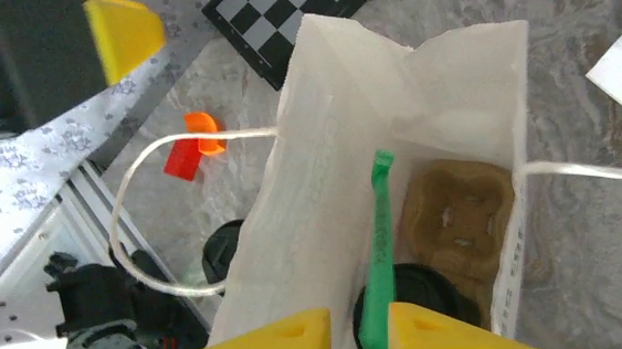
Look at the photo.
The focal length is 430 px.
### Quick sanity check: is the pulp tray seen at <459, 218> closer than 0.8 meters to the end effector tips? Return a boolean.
true

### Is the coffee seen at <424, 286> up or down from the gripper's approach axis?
down

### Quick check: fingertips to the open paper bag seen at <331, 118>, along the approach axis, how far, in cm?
17.6 centimeters

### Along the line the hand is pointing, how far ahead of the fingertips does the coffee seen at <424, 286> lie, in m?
0.184 meters

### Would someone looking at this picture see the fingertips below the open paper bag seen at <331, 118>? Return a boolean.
true

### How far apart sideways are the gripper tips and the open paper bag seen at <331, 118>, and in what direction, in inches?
0.6 inches left

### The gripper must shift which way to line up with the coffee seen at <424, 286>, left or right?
right

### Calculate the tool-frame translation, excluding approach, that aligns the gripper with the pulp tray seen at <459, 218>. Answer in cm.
10.6 centimeters right; 16.7 centimeters down

